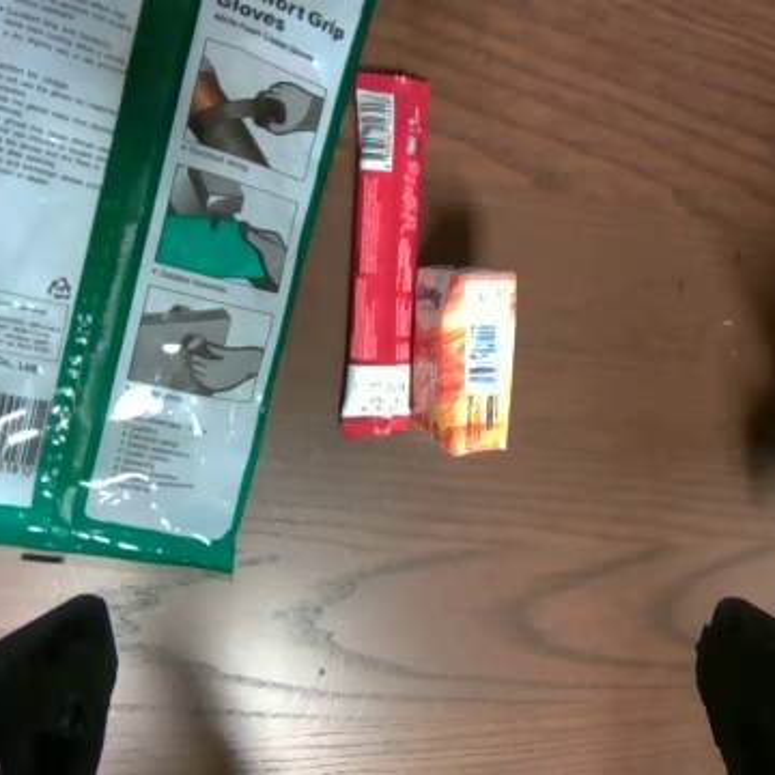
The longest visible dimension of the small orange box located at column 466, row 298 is 7 cm.
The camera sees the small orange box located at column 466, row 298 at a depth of 27 cm.
